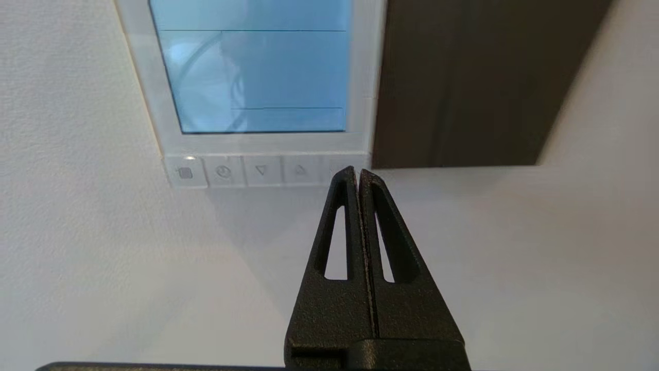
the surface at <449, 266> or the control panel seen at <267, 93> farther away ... surface at <449, 266>
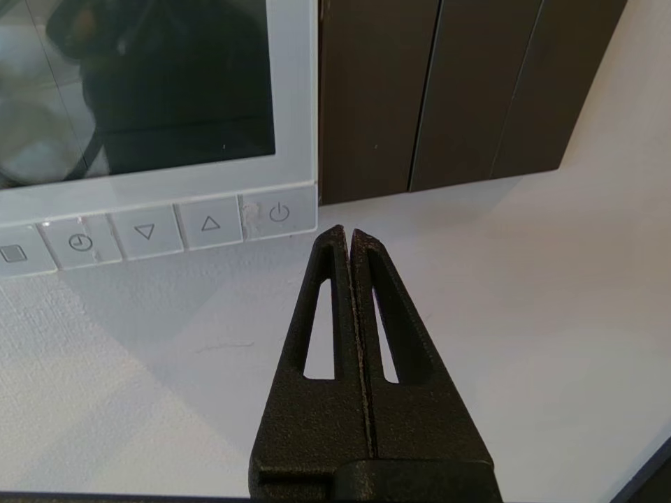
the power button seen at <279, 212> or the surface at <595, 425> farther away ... surface at <595, 425>
